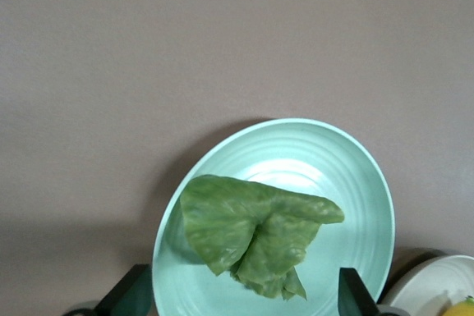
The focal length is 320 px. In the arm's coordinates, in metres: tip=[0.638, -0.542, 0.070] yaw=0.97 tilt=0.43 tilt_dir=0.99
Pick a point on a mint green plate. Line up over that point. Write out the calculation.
Mint green plate: at (210, 314)
Going straight down, the gripper lands at: (215, 248)
Error right in the picture ≈ -0.001 m
Error up in the picture ≈ -0.055 m
Picture right, in the arm's axes = (cos(yaw), sin(yaw)) = (cos(0.97), sin(0.97)) = (0.565, 0.825)
Picture up, in the arm's axes = (-sin(yaw), cos(yaw)) = (-0.825, 0.565)
Move = error right × picture right + error up × picture up = -0.001 × (0.565, 0.825) + (-0.055) × (-0.825, 0.565) = (0.045, -0.032) m
Goal = tip + move = (0.638, -0.542) + (0.045, -0.032) = (0.683, -0.574) m
Distance to move = √(0.045² + (-0.032)²) = 0.055 m
Lined up before the move (within 0.02 m)? 0.055 ≥ 0.02, so no
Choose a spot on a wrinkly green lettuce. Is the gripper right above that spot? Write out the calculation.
Wrinkly green lettuce: at (250, 230)
Going straight down, the gripper lands at: (215, 248)
Error right in the picture ≈ 0.027 m
Error up in the picture ≈ 0.009 m
Picture right, in the arm's axes = (cos(yaw), sin(yaw)) = (cos(0.97), sin(0.97)) = (0.565, 0.825)
Picture up, in the arm's axes = (-sin(yaw), cos(yaw)) = (-0.825, 0.565)
Move = error right × picture right + error up × picture up = 0.027 × (0.565, 0.825) + 0.009 × (-0.825, 0.565) = (0.008, 0.027) m
Goal = tip + move = (0.638, -0.542) + (0.008, 0.027) = (0.646, -0.515) m
Distance to move = √(0.008² + 0.027²) = 0.028 m
Lined up (within 0.02 m)? 0.028 ≥ 0.02, so no
